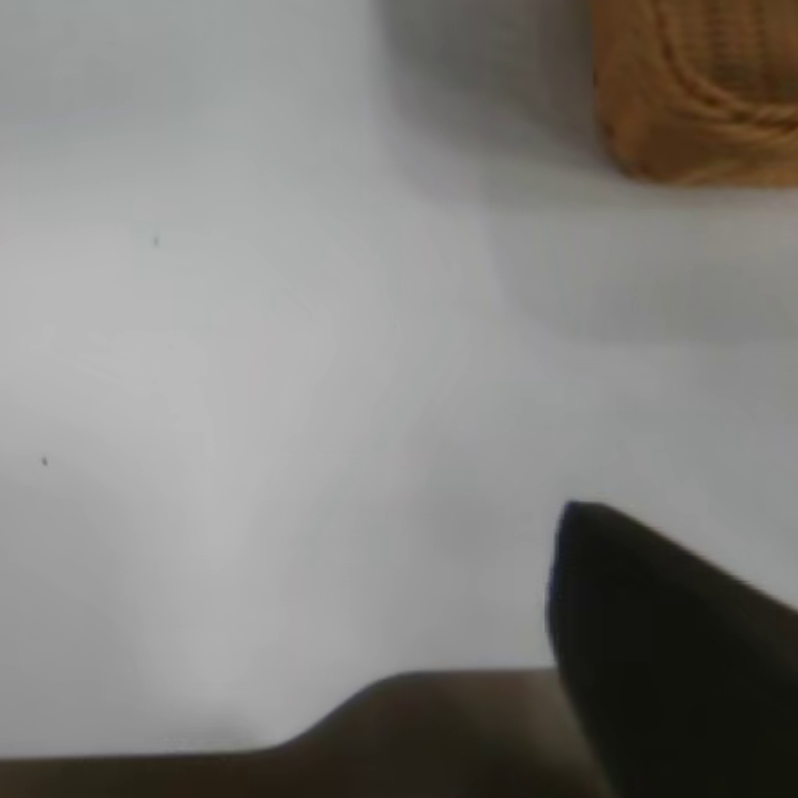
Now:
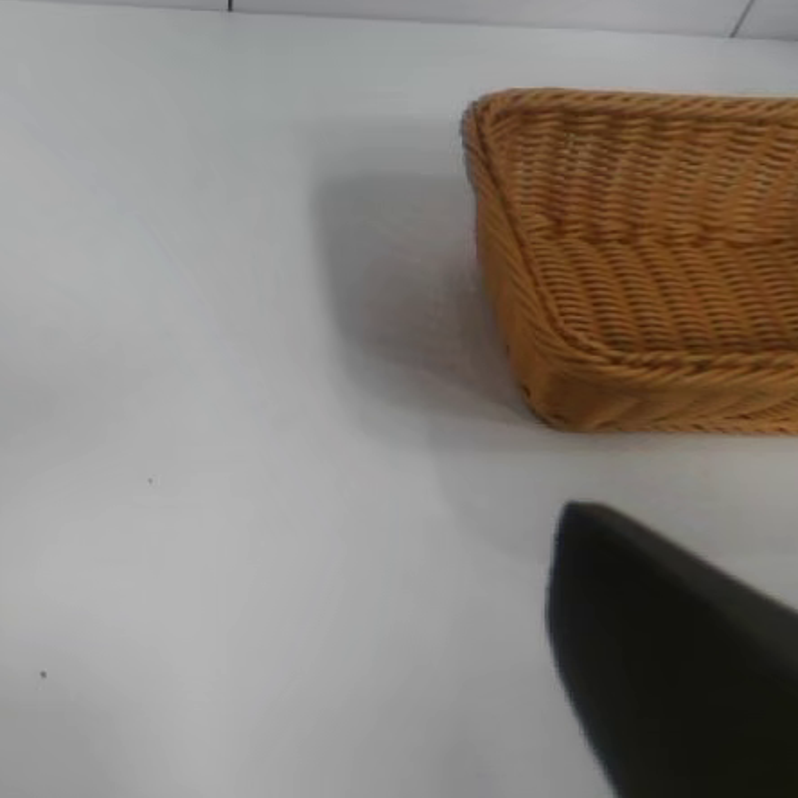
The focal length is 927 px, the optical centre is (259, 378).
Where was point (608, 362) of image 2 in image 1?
[731, 118]
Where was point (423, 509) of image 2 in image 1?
[470, 274]
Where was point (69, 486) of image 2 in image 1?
[63, 234]
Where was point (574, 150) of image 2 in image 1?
out of view
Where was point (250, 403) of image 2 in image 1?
[276, 136]
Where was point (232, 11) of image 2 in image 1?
out of view
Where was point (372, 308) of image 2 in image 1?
[431, 10]
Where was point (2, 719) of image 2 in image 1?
[0, 499]
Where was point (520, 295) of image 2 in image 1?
[629, 16]
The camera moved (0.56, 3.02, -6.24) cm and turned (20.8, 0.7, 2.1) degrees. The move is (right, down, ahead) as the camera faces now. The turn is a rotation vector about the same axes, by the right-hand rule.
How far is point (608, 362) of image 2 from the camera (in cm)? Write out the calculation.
In image 1: (731, 118)
Lens distortion: small
Corrected for the turn = (731, 118) rotated by (-20.8, -0.7, -2.1) degrees = (697, 446)
Parallax in x = 697 − 608 = 89 px
Pixels from centre = 697 − 259 = 438 px
Depth = (focal length × move right − pixels from centre × move ahead) ÷ parallax = (927 × 0.56 − 438 × (-6.24)) ÷ 89 = (519.12 − (-2733.12)) ÷ 89 = 3252.24 ÷ 89 = 36.5 cm
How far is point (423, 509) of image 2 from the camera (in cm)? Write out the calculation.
In image 1: (470, 274)
Lens distortion: small
Corrected for the turn = (470, 274) rotated by (-20.8, -0.7, -2.1) degrees = (465, 608)
Parallax in y = 608 − 509 = 99 px
Pixels from centre = 608 − 378 = 230 px
Depth = (focal length × move down − pixels from centre × move ahead) ÷ parallax = (927 × 3.02 − 230 × (-6.24)) ÷ 99 = (2799.54 − (-1435.2)) ÷ 99 = 4234.74 ÷ 99 = 42.8 cm
